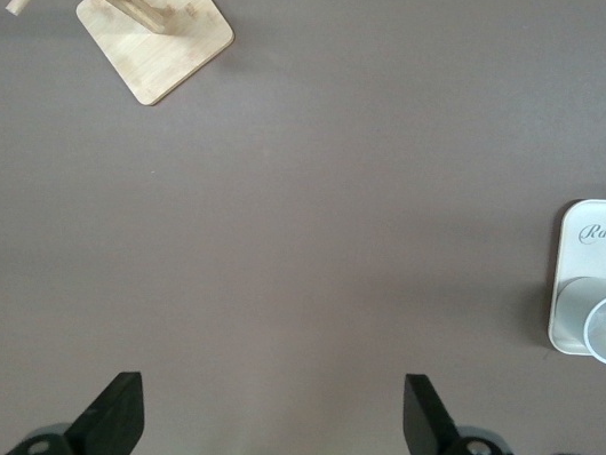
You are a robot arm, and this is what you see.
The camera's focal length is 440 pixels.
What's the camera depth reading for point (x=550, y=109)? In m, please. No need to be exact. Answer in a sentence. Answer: The z-distance from the camera to point (x=550, y=109) is 0.59 m.
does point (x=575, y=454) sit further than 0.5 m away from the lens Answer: yes
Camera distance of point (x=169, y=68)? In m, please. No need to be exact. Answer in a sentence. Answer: Point (x=169, y=68) is at a depth of 0.60 m.
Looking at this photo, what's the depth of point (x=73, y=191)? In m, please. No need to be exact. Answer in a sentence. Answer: Point (x=73, y=191) has a depth from the camera of 0.65 m.
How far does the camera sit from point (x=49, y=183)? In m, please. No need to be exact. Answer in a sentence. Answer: Looking through the camera, point (x=49, y=183) is about 0.65 m away.
